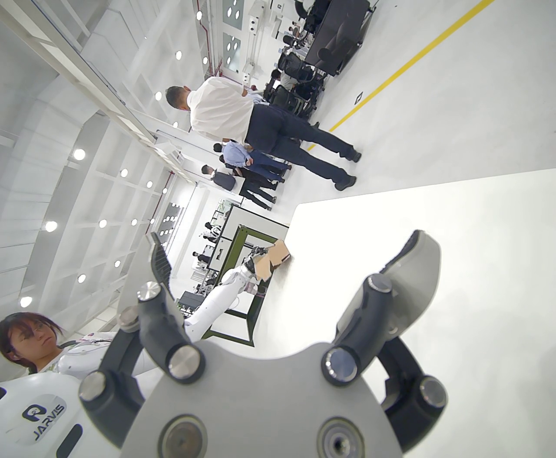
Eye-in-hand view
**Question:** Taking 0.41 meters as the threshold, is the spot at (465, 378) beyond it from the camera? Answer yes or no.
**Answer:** No

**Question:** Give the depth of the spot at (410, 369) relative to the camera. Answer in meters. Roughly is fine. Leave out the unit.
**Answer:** 0.07

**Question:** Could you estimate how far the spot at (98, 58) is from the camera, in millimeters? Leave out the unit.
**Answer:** 3503

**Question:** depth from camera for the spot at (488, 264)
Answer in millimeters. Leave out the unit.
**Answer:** 204

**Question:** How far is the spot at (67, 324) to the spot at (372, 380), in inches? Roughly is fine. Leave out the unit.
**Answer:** 279

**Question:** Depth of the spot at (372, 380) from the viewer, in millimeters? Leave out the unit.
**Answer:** 278

